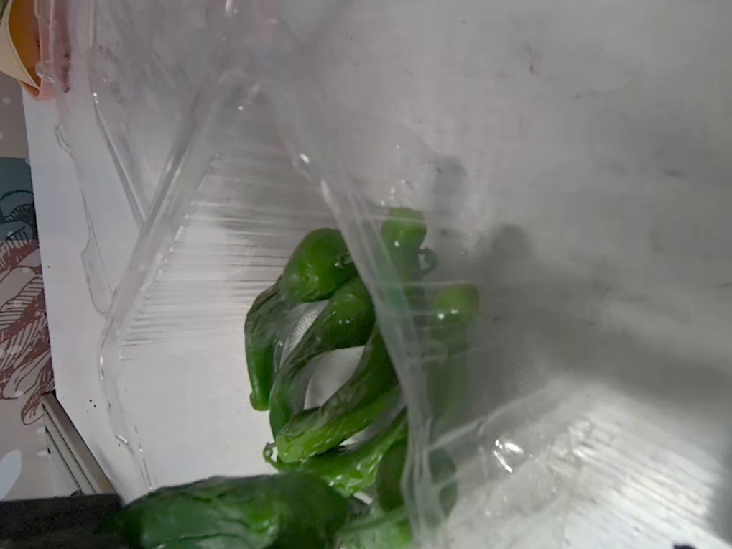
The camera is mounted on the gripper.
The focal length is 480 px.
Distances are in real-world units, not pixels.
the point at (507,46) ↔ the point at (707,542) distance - 117 millimeters
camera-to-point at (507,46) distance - 116 millimeters
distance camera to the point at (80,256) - 477 millimeters
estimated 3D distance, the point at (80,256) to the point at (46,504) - 390 millimeters
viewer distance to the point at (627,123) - 94 millimeters
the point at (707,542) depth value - 88 millimeters
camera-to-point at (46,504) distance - 126 millimeters
